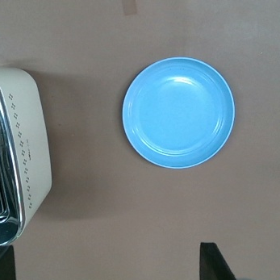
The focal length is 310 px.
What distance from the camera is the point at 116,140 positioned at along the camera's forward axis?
22.94 inches

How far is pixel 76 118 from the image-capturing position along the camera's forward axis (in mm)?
570

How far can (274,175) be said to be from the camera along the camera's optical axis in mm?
611

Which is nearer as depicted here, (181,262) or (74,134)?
(74,134)

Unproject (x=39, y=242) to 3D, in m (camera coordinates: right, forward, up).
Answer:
(-0.202, 0.621, -0.205)

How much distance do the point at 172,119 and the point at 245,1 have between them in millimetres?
238

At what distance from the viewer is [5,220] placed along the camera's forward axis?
0.417 m

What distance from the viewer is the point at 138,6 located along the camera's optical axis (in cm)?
53.3

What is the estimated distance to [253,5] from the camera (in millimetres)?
542

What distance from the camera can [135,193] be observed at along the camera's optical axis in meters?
0.607

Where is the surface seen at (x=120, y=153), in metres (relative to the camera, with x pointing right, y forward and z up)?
(-0.037, 0.588, -0.025)

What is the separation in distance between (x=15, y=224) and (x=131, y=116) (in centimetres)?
26.0

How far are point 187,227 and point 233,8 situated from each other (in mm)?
416

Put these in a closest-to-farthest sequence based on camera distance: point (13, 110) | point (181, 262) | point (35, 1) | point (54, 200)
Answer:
point (13, 110)
point (35, 1)
point (54, 200)
point (181, 262)

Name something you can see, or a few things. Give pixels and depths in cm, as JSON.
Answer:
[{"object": "toaster", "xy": [26, 145], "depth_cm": 44.5}]

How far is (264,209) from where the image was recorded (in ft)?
2.052

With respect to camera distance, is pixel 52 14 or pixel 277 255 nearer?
pixel 52 14

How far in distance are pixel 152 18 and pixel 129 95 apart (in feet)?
0.460
